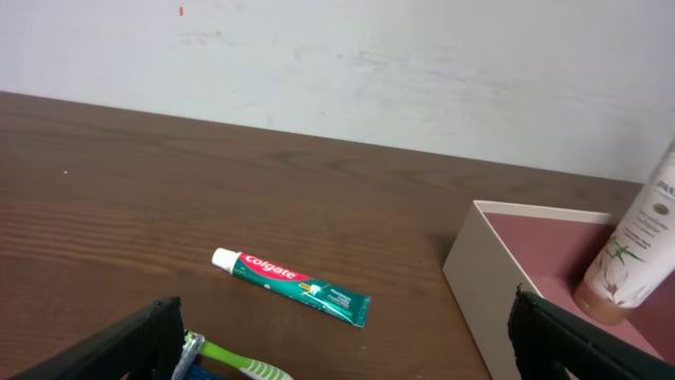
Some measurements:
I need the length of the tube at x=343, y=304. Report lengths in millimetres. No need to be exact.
146

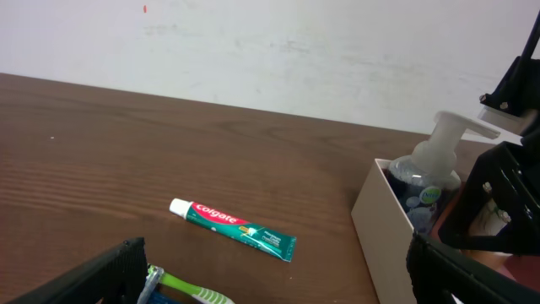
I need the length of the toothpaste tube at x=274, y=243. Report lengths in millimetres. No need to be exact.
145

